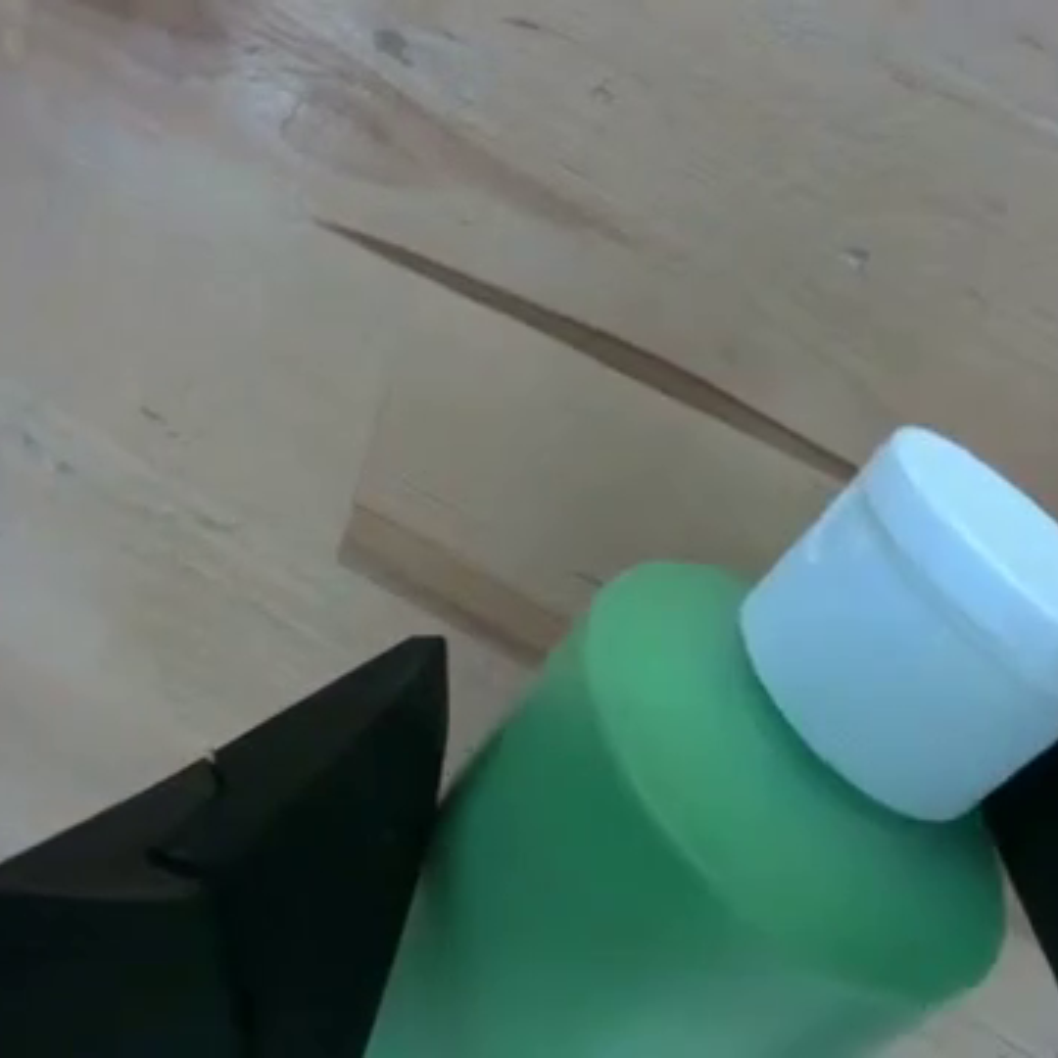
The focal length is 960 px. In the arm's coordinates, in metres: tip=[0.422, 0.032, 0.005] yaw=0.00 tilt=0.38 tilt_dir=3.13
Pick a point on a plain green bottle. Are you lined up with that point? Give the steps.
Plain green bottle: at (692, 900)
Spot straight below the gripper: (725, 681)
Error right in the picture ≈ 0.008 m, after correcting for the viewing angle (in raw pixels, the point is left of the landing spot)
Error up in the picture ≈ 0.001 m
Picture right, in the arm's axes = (cos(yaw), sin(yaw)) = (cos(0.00), sin(0.00)) = (1.000, 0.000)
Picture up, in the arm's axes = (-sin(yaw), cos(yaw)) = (0.000, 1.000)
Move = error right × picture right + error up × picture up = 0.008 × (1.000, 0.000) + 0.001 × (0.000, 1.000) = (0.008, 0.001) m
Target = tip + move = (0.422, 0.032) + (0.008, 0.001) = (0.430, 0.033) m
Length of the move = √(0.008² + 0.001²) = 0.008 m
Lined up (within 0.02 m)? 0.008 < 0.02, so yes
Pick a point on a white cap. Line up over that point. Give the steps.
White cap: at (941, 636)
Spot straight below the gripper: (725, 681)
Error right in the picture ≈ 0.023 m
Error up in the picture ≈ 0.020 m
Picture right, in the arm's axes = (cos(yaw), sin(yaw)) = (cos(0.00), sin(0.00)) = (1.000, 0.000)
Picture up, in the arm's axes = (-sin(yaw), cos(yaw)) = (0.000, 1.000)
Move = error right × picture right + error up × picture up = 0.023 × (1.000, 0.000) + 0.020 × (0.000, 1.000) = (0.023, 0.020) m
Target = tip + move = (0.422, 0.032) + (0.023, 0.020) = (0.445, 0.052) m
Length of the move = √(0.023² + 0.020²) = 0.030 m
Lined up already (within 0.02 m)? 0.030 ≥ 0.02, so no
